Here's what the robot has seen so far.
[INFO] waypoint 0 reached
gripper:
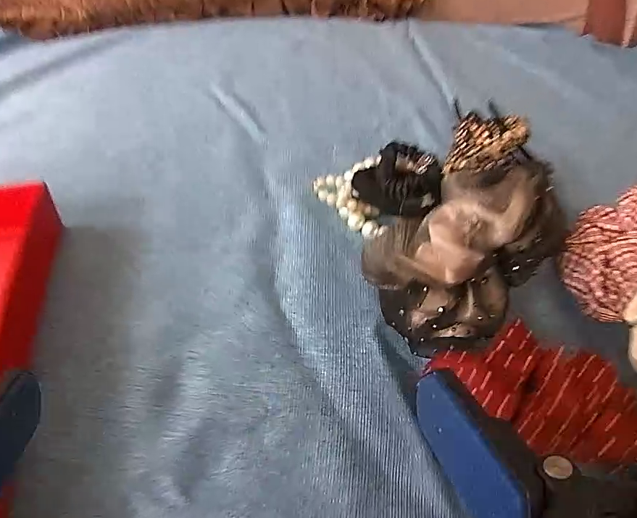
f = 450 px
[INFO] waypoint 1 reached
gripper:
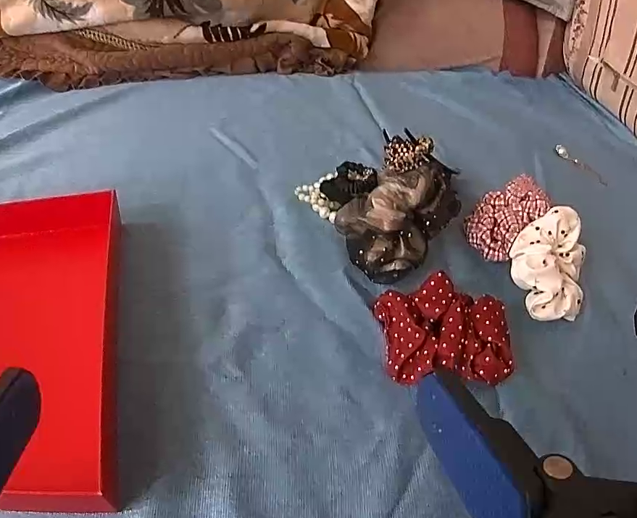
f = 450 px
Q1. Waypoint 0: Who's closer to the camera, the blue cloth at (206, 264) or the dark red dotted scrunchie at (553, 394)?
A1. I'd say the dark red dotted scrunchie.

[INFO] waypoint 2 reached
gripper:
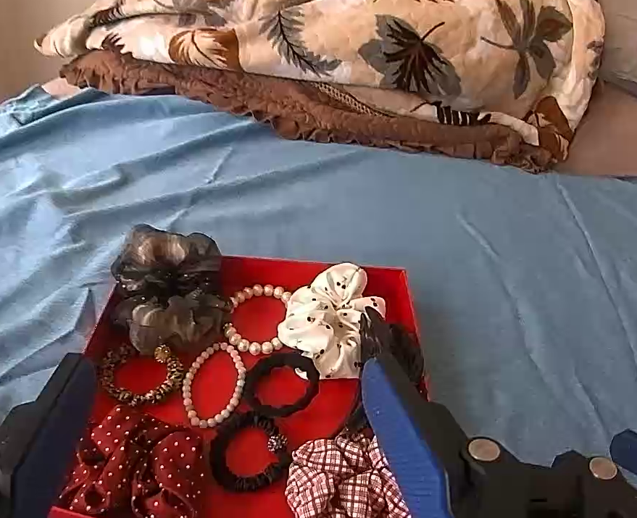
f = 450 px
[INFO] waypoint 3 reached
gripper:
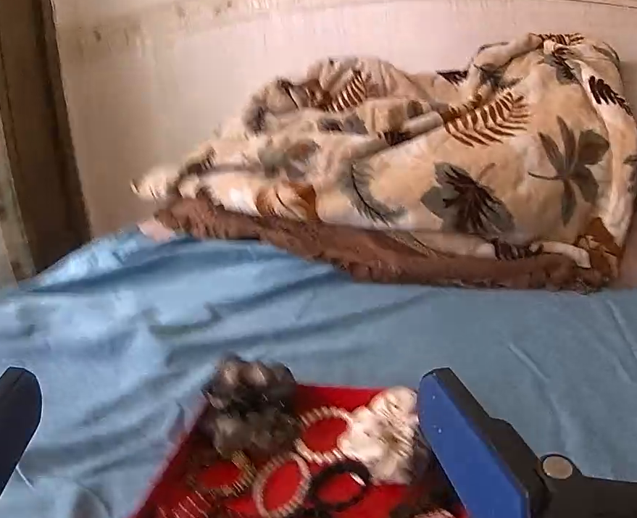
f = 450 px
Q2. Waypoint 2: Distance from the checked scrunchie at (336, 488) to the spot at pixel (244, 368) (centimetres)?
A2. Approximately 11.9 cm.

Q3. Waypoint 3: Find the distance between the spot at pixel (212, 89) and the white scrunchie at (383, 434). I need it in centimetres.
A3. roughly 96.1 cm

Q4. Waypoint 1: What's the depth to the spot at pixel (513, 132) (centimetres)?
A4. 51.8 cm.

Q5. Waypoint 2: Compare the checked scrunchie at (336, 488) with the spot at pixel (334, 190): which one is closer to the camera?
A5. The checked scrunchie at (336, 488) is nearer.

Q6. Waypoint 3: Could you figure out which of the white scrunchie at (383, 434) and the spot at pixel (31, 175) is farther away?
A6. The spot at pixel (31, 175), I'd say.

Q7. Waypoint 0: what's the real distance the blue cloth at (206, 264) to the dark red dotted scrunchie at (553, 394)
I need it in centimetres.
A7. Roughly 17.0 cm in a straight line.

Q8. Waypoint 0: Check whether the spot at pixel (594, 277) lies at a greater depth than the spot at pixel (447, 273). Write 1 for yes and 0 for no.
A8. 1

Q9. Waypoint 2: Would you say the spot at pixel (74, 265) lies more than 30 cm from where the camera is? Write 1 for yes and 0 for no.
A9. 1

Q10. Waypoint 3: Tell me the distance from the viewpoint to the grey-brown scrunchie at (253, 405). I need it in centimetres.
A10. About 38.2 cm.

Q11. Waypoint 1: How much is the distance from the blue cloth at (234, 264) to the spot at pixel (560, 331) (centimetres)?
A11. Around 25.9 cm, point to point.

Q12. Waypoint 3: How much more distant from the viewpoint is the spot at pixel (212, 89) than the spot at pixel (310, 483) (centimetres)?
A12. Around 72.1 cm, I think.

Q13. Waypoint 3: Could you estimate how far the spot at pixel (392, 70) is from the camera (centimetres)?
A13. I'd estimate 86.5 cm.

